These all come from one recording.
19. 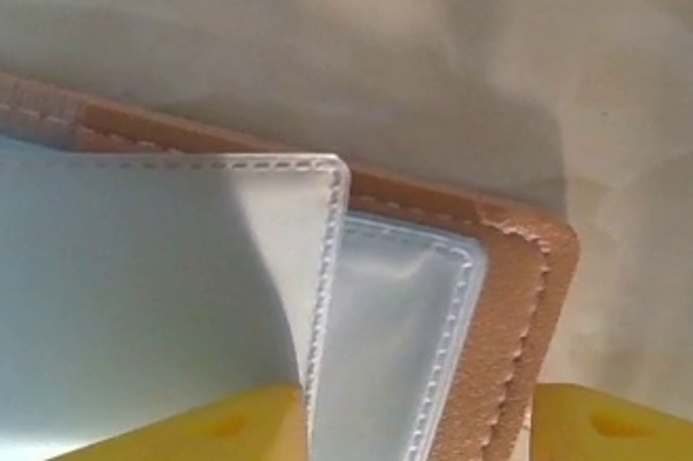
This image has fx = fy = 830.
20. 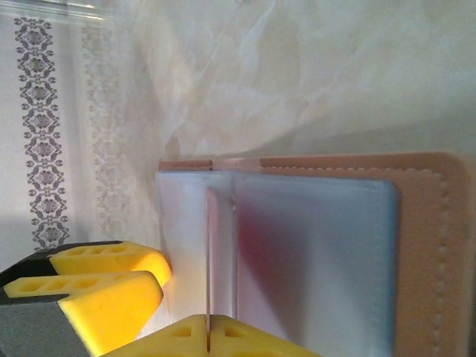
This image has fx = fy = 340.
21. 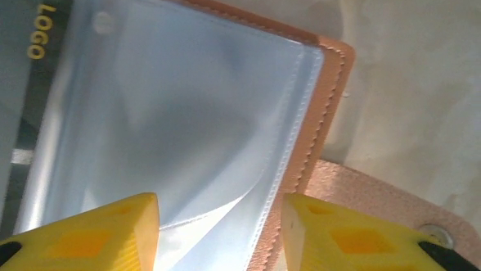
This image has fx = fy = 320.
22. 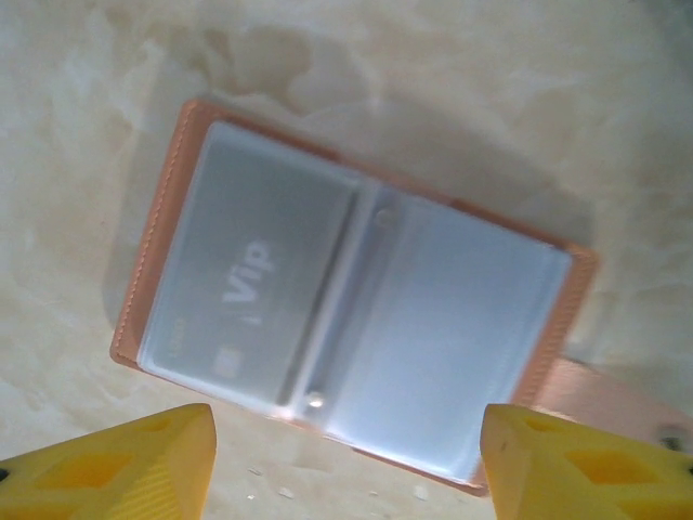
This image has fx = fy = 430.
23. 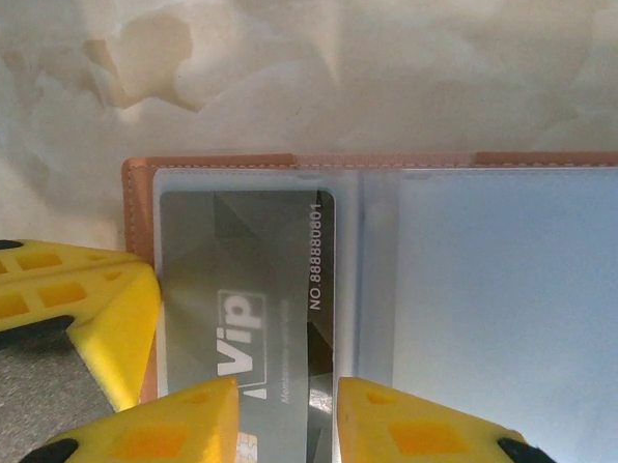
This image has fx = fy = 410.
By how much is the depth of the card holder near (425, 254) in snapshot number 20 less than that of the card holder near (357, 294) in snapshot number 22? 91mm
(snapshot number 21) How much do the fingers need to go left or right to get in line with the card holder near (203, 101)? Left: 5mm
